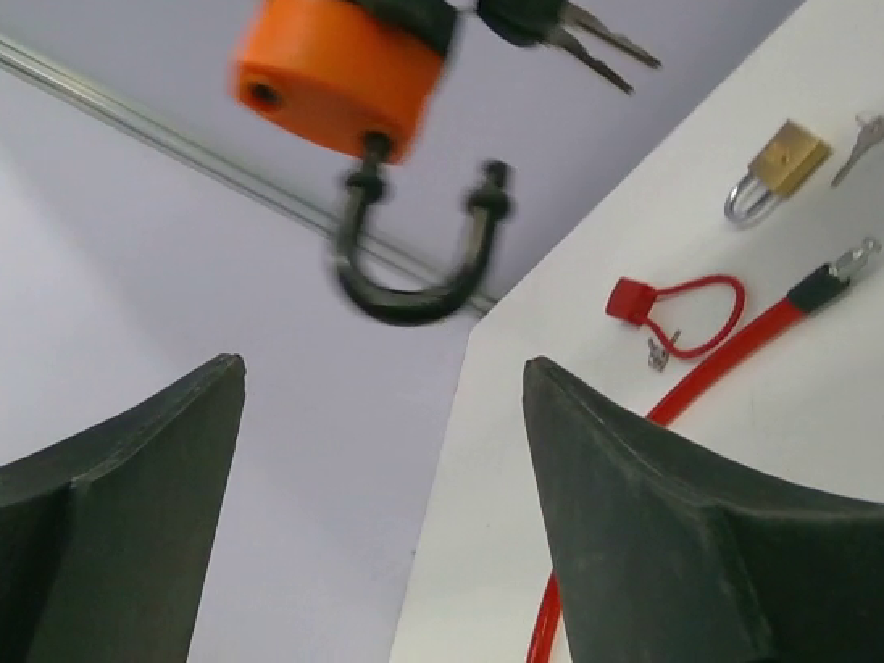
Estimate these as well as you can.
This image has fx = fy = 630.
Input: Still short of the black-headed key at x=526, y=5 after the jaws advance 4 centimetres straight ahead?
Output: Yes
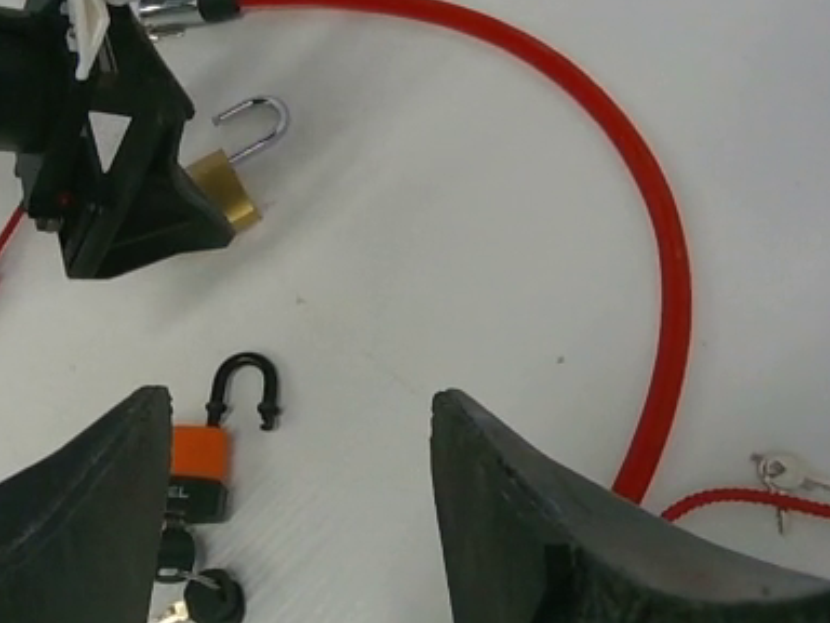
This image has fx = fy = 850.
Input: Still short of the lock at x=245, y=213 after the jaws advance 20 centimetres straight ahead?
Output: Yes
